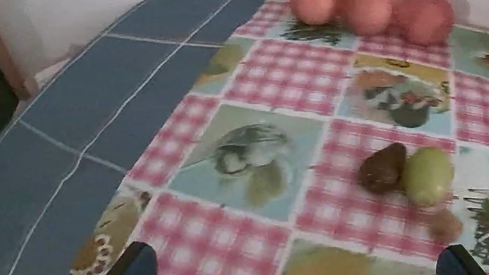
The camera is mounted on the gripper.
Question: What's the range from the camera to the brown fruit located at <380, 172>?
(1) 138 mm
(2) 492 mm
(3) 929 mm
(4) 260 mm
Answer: 4

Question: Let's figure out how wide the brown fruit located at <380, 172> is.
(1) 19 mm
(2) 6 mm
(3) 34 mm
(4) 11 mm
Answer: 3

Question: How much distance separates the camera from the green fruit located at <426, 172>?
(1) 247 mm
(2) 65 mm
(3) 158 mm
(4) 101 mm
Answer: 1

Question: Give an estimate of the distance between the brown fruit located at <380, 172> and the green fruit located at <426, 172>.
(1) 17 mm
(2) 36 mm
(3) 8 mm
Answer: 2

